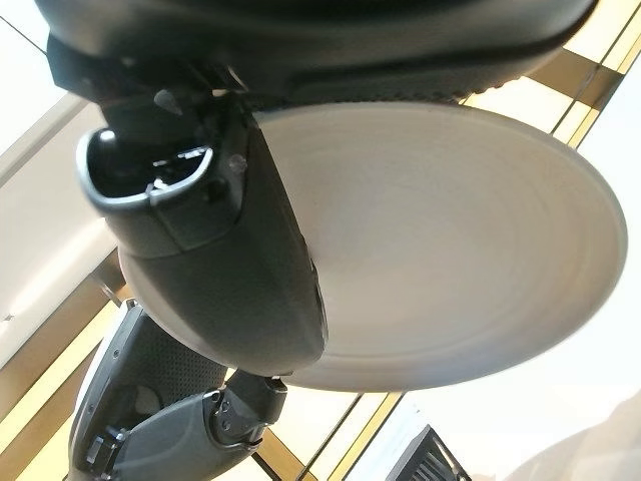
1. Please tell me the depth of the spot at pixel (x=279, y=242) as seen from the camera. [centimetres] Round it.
Roughly 7 centimetres from the viewpoint.
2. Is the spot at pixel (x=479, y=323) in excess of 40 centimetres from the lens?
No
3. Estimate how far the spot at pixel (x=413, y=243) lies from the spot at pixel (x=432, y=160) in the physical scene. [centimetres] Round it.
approx 4 centimetres
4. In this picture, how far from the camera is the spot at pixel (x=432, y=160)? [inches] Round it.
Close to 4 inches.
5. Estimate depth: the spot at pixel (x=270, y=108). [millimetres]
Somewhere near 69 millimetres.
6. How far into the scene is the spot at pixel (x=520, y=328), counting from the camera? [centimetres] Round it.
16 centimetres or so.
